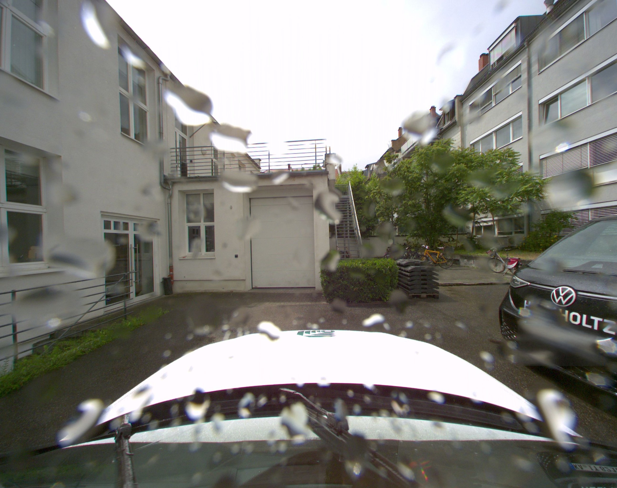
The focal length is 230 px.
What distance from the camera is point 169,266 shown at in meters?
8.24

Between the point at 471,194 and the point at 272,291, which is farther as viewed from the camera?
the point at 471,194

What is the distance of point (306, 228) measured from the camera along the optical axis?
28.4 feet

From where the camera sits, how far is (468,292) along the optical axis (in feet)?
21.7

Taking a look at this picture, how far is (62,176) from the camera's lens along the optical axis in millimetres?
5082

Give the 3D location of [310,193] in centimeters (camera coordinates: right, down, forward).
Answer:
(-10, -178, 855)

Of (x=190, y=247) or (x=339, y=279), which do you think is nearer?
(x=339, y=279)

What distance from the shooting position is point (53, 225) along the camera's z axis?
507 centimetres

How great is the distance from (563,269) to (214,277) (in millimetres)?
8441

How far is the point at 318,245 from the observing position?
311 inches

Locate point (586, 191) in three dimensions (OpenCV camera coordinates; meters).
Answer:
(12.96, -2.39, 10.92)

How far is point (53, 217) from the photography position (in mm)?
5052

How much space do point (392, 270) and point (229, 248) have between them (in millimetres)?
5440

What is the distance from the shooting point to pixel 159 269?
310 inches

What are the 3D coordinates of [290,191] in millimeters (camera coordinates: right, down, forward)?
(-835, -1885, 8630)

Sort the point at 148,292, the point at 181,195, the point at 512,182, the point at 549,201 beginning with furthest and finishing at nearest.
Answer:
the point at 549,201 > the point at 512,182 > the point at 181,195 > the point at 148,292

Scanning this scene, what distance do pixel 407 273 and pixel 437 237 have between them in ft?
37.2

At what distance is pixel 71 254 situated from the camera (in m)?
5.14

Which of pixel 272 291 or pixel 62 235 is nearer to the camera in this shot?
pixel 62 235

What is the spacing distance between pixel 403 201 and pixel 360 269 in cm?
1013

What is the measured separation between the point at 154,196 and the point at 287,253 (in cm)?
483

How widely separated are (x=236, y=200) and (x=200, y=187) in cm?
131

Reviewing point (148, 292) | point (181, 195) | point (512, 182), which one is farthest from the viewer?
point (512, 182)
